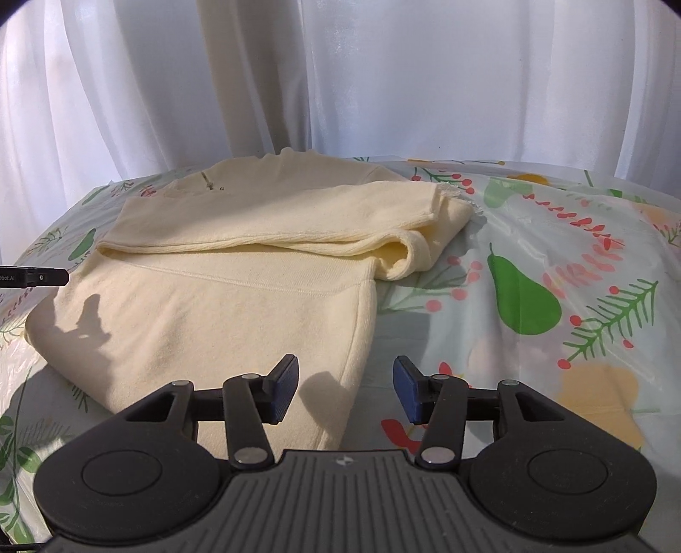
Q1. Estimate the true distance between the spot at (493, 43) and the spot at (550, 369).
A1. about 0.410 m

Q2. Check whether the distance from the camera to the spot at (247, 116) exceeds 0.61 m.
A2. no

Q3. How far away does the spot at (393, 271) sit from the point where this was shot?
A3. about 0.244 m

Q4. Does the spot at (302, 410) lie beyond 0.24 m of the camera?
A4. no

